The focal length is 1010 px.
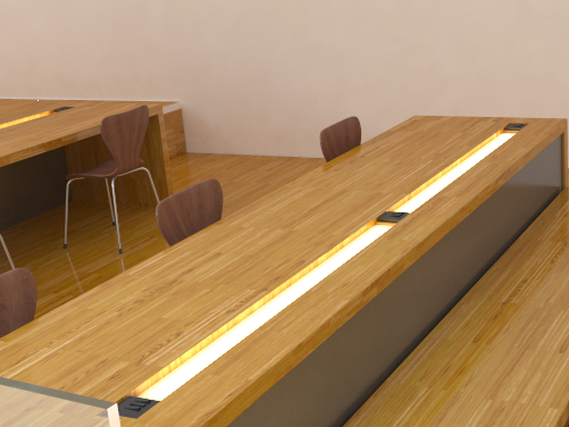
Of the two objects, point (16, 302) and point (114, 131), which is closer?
point (16, 302)

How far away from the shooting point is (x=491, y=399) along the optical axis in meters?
2.67

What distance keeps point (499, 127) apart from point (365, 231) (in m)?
1.50

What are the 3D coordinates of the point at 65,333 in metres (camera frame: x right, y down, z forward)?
(-0.55, 0.30, 2.59)

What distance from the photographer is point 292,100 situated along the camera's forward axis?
6.88 m

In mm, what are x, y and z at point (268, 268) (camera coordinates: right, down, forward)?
(-45, 159, 2925)

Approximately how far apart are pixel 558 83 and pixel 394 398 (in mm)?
3711

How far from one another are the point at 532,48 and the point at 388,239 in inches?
129

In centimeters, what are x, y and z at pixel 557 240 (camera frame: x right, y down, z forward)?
(107, 10, 388)

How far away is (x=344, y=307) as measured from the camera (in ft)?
8.51

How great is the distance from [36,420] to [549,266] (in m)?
2.23

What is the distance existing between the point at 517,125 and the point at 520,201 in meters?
0.64

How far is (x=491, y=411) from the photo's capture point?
2608 millimetres

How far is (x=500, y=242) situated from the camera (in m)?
3.79

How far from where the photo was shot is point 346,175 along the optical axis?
3.90 meters

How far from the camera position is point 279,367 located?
91.0 inches

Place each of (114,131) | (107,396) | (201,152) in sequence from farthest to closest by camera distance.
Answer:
(201,152) → (114,131) → (107,396)

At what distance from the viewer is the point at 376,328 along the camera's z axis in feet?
9.22

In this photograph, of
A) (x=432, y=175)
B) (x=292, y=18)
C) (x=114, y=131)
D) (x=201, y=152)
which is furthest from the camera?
(x=201, y=152)

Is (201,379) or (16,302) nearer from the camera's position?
(201,379)

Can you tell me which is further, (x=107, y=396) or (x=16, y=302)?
(x=16, y=302)

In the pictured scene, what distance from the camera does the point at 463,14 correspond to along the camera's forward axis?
241 inches

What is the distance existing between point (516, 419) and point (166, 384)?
2.99 ft
